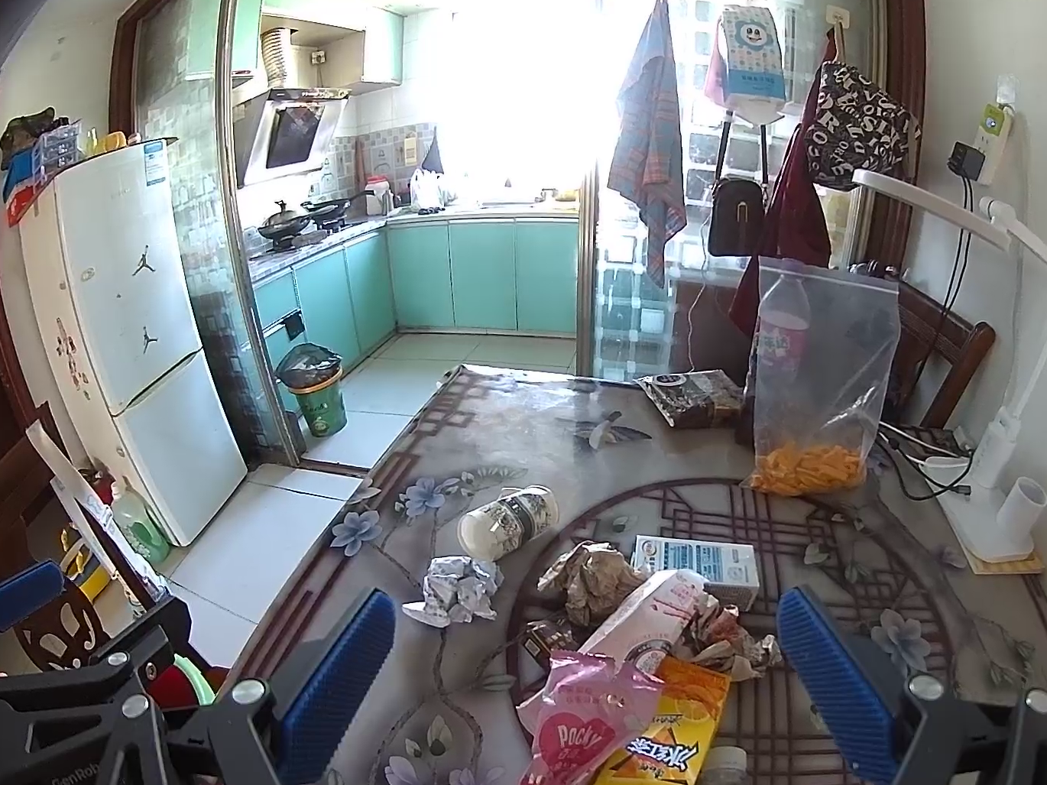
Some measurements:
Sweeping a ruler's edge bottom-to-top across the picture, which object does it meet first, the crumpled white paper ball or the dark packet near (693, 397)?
the crumpled white paper ball
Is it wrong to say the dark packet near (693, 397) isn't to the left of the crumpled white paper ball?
no
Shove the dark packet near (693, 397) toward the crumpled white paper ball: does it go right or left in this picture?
left
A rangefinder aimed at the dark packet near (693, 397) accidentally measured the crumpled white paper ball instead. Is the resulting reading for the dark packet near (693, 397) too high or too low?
too low
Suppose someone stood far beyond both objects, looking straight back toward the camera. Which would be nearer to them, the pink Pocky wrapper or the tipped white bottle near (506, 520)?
the tipped white bottle
